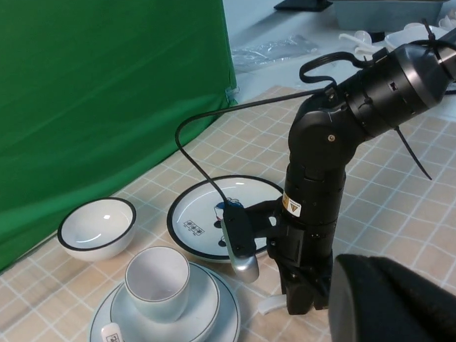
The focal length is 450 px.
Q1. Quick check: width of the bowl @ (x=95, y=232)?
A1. roughly 4 inches

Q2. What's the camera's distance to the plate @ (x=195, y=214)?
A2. roughly 28 inches

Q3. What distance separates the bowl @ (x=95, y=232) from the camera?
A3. roughly 26 inches

